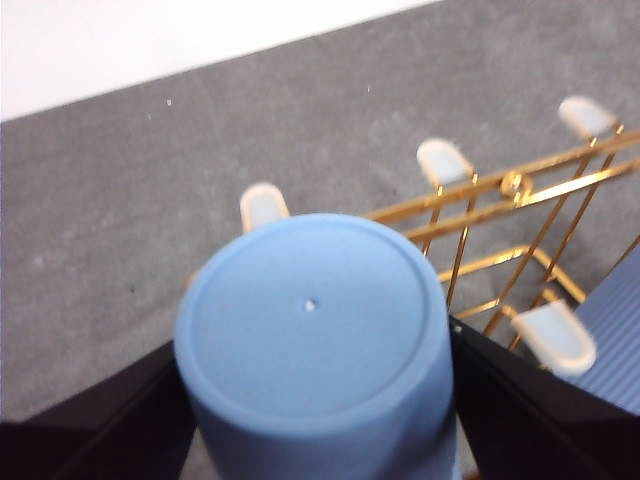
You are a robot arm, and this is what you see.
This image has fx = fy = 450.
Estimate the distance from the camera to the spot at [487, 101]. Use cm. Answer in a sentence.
The spot at [487, 101] lies at roughly 47.4 cm from the camera.
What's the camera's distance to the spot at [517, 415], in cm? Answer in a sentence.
The spot at [517, 415] has a depth from the camera of 9.0 cm.
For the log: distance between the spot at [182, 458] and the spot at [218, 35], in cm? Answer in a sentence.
distance from the spot at [182, 458] to the spot at [218, 35] is roughly 51.3 cm
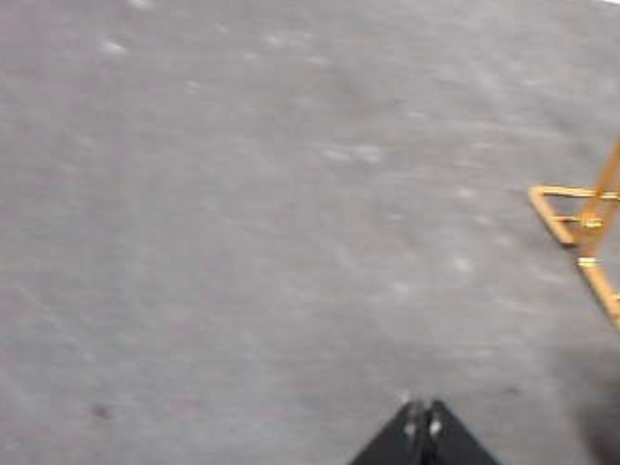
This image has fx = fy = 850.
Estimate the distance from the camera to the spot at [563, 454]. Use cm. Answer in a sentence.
The spot at [563, 454] lies at roughly 29.0 cm from the camera.
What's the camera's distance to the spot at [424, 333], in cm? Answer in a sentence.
The spot at [424, 333] has a depth from the camera of 32.9 cm.
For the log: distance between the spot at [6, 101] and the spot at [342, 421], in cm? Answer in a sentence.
distance from the spot at [6, 101] to the spot at [342, 421] is roughly 22.2 cm
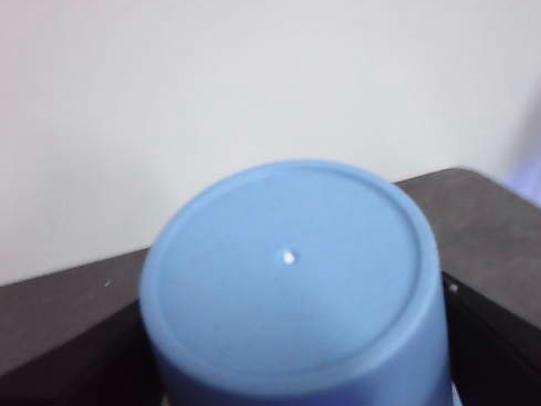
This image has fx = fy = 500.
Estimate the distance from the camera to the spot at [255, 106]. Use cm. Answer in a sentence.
The spot at [255, 106] lies at roughly 76.0 cm from the camera.
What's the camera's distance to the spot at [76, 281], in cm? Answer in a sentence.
The spot at [76, 281] has a depth from the camera of 73.1 cm.
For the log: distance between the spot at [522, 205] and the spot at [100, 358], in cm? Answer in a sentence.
distance from the spot at [522, 205] to the spot at [100, 358] is roughly 98.7 cm
